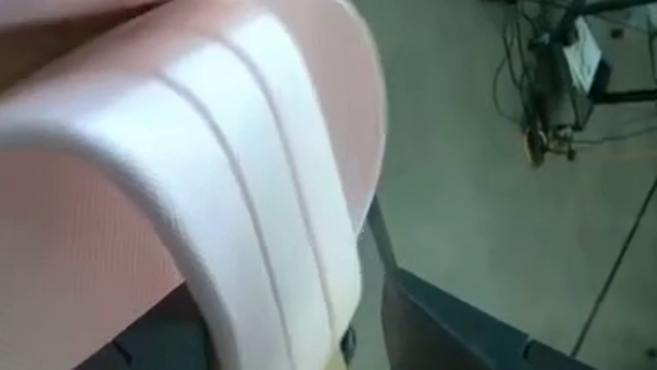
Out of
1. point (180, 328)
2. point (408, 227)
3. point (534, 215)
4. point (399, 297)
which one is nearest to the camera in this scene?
point (180, 328)

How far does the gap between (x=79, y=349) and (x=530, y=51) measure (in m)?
2.993

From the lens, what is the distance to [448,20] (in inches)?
91.44

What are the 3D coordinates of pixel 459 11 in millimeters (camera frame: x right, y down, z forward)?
(517, -697, 2381)

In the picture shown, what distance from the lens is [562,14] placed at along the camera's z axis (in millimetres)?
2945

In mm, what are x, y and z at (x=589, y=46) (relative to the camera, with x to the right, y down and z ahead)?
(1358, -725, 3169)

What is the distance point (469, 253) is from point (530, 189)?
25.68 inches

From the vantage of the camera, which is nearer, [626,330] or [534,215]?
[534,215]

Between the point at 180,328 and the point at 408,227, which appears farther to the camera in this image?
the point at 408,227

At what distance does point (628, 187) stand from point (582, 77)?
122.7cm

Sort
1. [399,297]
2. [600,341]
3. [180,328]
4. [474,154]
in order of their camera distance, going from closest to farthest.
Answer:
[180,328] → [399,297] → [474,154] → [600,341]

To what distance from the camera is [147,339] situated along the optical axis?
7.1 cm

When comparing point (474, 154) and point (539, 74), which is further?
point (539, 74)

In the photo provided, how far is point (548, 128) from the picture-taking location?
2948 millimetres

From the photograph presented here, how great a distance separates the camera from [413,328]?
0.301ft

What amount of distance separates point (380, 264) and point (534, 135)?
129.3cm

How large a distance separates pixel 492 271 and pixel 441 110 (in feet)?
2.514

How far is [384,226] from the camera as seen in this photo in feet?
6.511

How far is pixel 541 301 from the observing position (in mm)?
2918

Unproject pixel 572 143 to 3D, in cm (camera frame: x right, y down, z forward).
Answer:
(127.9, -21.5, 318.2)

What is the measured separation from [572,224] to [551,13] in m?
1.119

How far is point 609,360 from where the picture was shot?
11.720ft

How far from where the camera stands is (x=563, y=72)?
302.4cm
